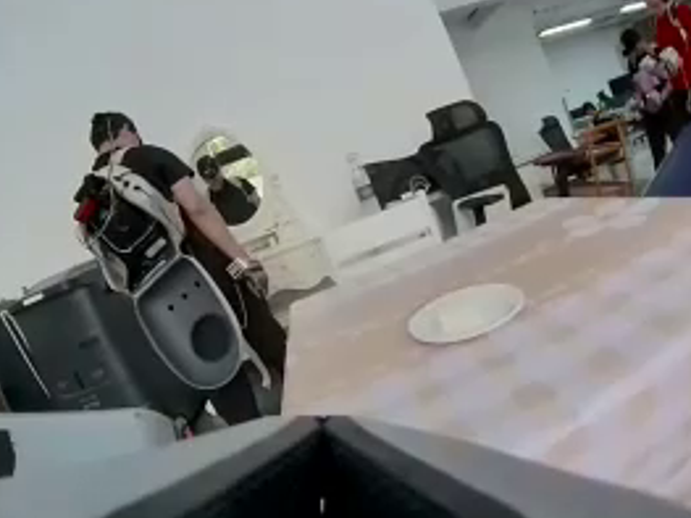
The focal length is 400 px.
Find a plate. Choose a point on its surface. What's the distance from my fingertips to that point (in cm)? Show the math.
Where the fingertips would meet: pixel (297, 403), depth ≈ 10.7 cm
Plate: pixel (468, 314), depth ≈ 47.8 cm
Forward = object depth - fingertip depth = 47.8 - 10.7 = 37.1 cm
Right of the fingertips ≈ 19.2 cm
Down from the fingertips ≈ 7.1 cm
Straight-line distance = √(forward² + right² + down²) = √(37.1² + 19.2² + 7.1²) = 42.4 cm
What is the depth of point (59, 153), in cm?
226.0
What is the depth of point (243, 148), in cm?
233.4
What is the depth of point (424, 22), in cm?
242.3
